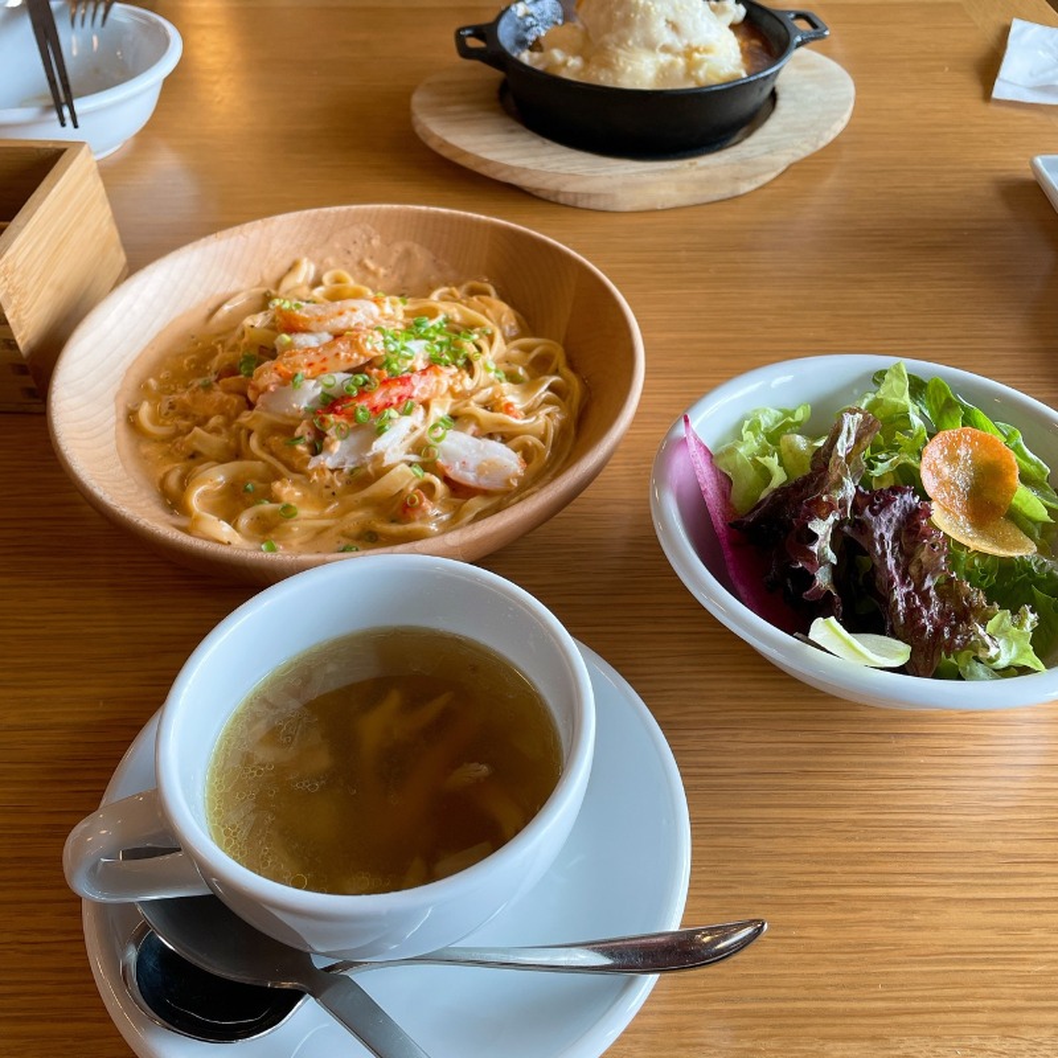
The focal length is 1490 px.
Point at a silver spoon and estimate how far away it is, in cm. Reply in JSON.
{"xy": [270, 1008], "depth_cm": 37.7}
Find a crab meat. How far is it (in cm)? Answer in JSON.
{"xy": [315, 361], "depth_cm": 55.1}
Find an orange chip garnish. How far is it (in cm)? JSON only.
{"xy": [983, 533], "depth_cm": 45.6}
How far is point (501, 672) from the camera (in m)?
0.410
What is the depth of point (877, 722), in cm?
46.6
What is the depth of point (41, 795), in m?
0.450
